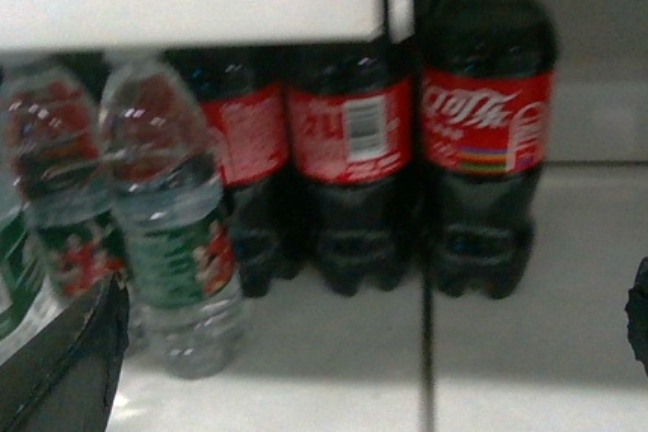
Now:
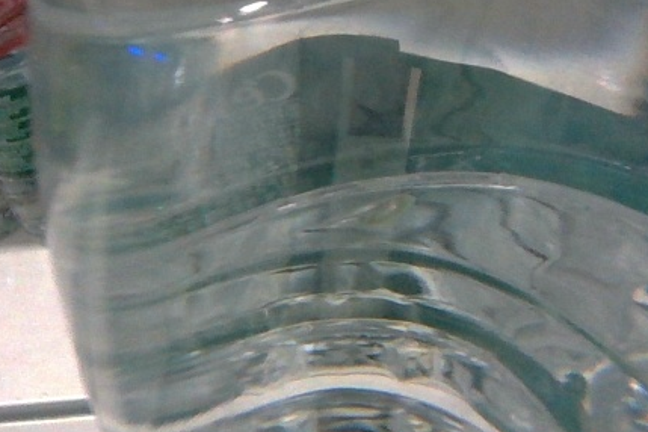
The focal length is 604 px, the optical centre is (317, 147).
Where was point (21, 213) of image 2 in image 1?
[155, 341]
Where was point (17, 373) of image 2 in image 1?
out of view
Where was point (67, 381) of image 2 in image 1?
out of view
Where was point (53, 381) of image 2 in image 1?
out of view
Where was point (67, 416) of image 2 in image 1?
out of view
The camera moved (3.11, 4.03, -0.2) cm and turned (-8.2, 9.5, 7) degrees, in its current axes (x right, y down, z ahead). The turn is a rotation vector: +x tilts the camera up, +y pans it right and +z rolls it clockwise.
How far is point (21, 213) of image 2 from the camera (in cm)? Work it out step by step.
Same point in image 1: (155, 341)
Lens distortion: small
Without the rotation = (155, 341) rotated by (8.2, -9.5, -7) degrees = (71, 282)
Parallax in y = 282 - 213 = 69 px
Pixels from centre = 282 - 147 = 135 px
Depth = (focal length * move down - pixels from centre * move ahead) / parallax = (604 * 4.03 - 135 * (-0.2)) / 69 = (2434.12 - (-27)) / 69 = 2461.12 / 69 = 35.7 cm
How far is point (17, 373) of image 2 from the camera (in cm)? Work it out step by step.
Same point in image 1: out of view, so can't triangulate
Estimated depth ~ 31.0 cm
